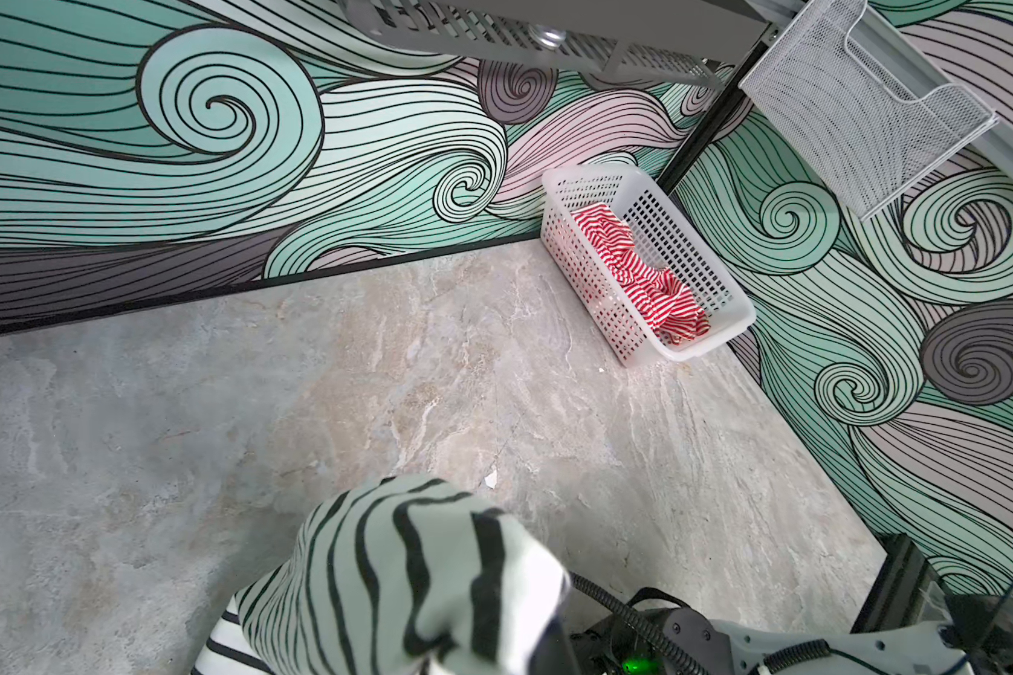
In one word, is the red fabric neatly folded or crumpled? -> Crumpled
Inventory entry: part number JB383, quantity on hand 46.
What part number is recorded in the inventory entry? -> JB383
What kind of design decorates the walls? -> Wave-like swirls with black lines
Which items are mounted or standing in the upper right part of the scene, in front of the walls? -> A metal mesh holder, a grey slotted fixture and a dark post are visible there.
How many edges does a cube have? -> Twelve edges
what length is the white perforated basket at 724,289 -> 33.9 cm
